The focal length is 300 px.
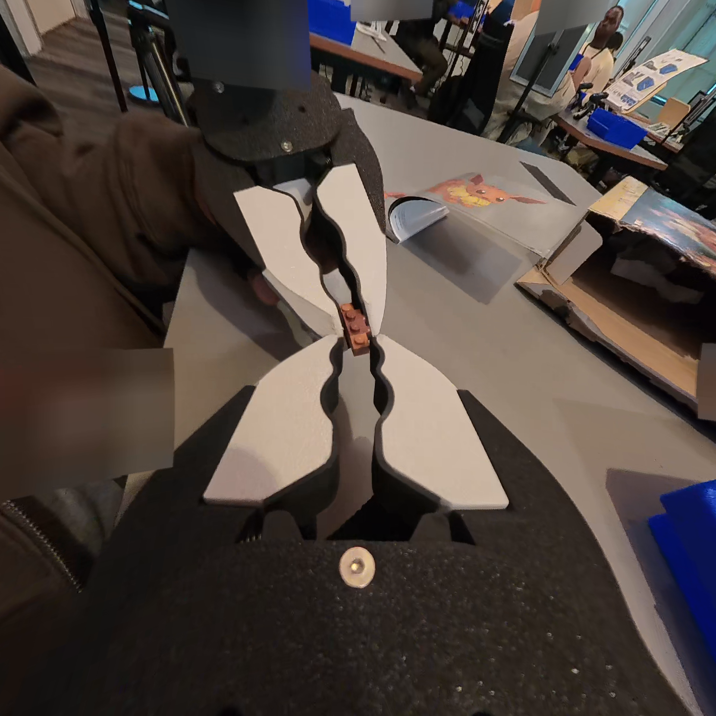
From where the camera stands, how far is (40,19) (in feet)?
7.412

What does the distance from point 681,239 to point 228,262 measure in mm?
481

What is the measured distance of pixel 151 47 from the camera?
36.0cm

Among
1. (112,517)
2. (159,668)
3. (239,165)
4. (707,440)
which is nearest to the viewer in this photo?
(159,668)

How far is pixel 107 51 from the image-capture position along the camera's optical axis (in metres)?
1.256

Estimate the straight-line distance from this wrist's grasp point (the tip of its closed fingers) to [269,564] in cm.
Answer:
10.5

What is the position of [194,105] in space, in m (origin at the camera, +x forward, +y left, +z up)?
(0.142, 0.077, 0.119)

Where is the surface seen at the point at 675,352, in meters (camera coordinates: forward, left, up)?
(0.340, -0.360, 0.007)

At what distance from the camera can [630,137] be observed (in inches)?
73.14

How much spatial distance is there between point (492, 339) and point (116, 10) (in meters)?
4.723

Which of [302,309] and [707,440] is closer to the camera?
[302,309]

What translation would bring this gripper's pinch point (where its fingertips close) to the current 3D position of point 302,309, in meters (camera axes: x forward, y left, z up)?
(0.005, 0.027, 0.015)

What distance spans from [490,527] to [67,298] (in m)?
0.239

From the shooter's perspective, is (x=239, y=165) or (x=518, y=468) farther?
(x=239, y=165)

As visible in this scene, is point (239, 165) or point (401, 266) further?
point (401, 266)

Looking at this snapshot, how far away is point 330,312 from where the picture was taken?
0.485 ft

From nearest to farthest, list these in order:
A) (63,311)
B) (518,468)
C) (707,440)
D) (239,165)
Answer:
1. (518,468)
2. (239,165)
3. (63,311)
4. (707,440)

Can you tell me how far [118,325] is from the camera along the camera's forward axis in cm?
19.3

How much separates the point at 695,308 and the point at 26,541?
27.32 inches

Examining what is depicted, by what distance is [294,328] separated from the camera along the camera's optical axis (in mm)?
219

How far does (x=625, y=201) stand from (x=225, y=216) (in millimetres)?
480

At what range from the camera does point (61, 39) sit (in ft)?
7.547

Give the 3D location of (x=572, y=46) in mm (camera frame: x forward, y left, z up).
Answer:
(1404, -1001, 1458)

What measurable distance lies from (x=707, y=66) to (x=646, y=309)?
7.062 m

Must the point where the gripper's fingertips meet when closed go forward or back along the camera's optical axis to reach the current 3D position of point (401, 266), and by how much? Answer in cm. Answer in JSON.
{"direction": "forward", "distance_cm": 15.7}

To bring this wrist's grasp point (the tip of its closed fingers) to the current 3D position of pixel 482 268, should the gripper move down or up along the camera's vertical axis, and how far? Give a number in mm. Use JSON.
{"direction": "up", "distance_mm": 93}

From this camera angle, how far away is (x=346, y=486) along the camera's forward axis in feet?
0.545
